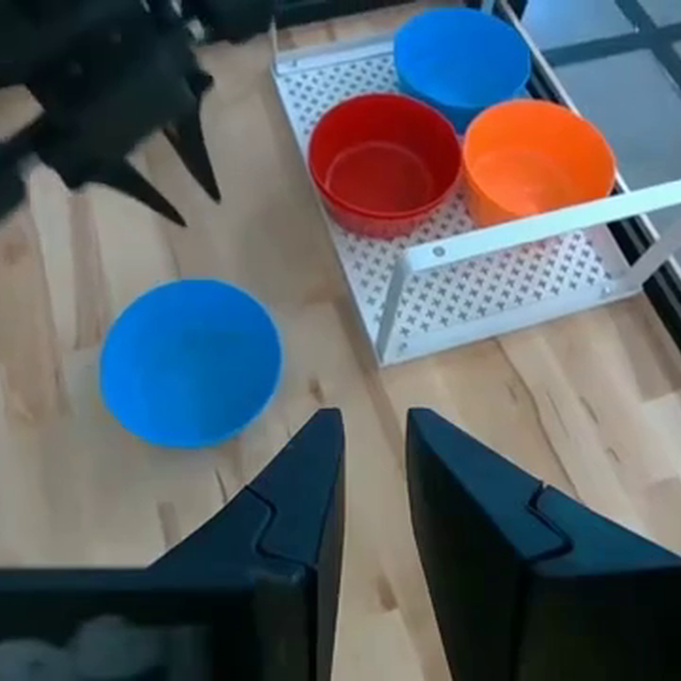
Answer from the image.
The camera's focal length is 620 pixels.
Sharing only one half of the picture, left or right, which half would mostly show the rack at [456, 284]?
Right.
Which way should the blue bowl at [192, 350] slide to reach the nearer side edge of the photo, left or right?
Left.
